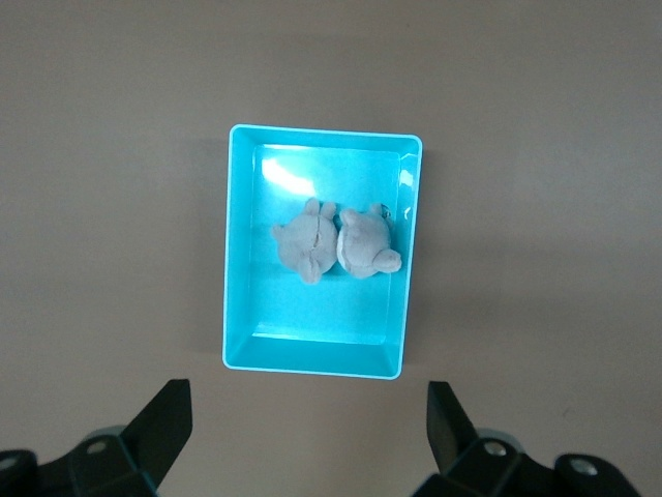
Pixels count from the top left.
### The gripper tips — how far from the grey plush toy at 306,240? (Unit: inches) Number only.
15.4

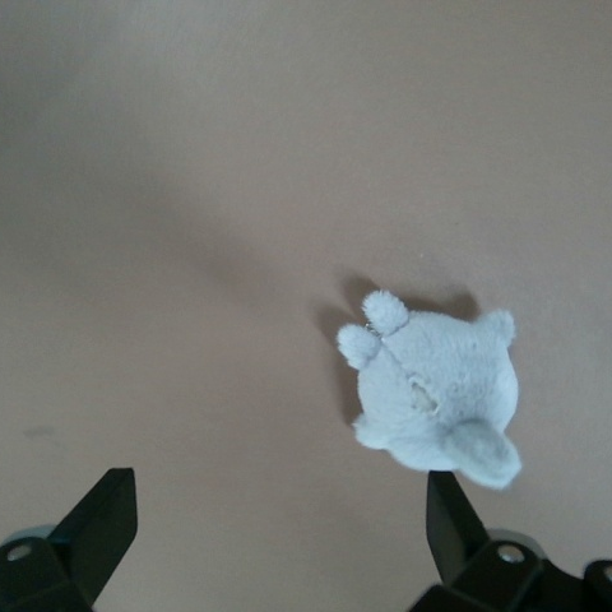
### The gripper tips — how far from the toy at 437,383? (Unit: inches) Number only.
4.9

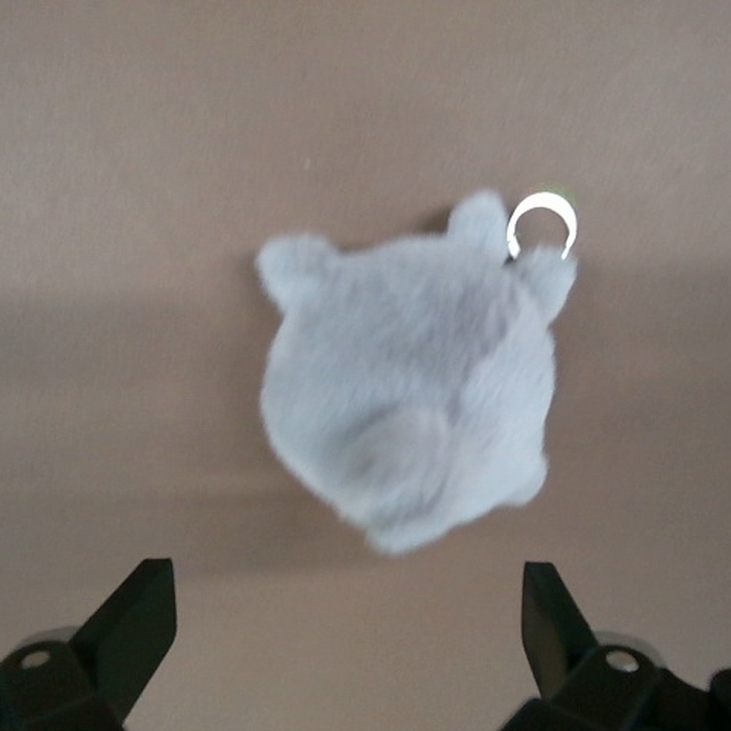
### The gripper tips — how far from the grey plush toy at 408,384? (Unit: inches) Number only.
2.4

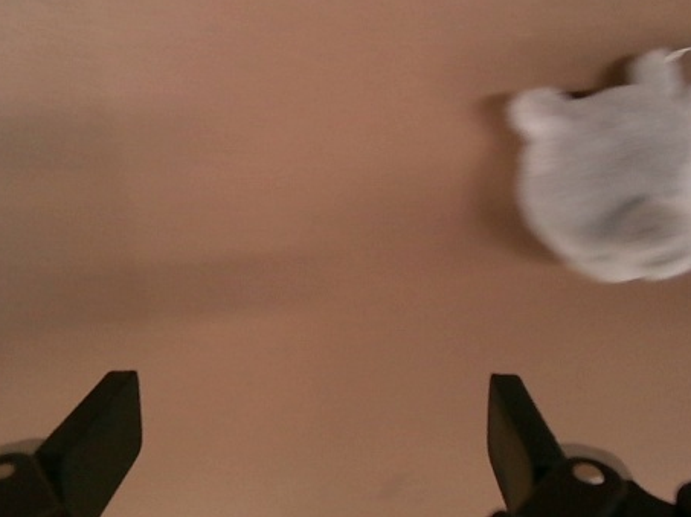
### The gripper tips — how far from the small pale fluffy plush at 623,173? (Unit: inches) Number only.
7.0

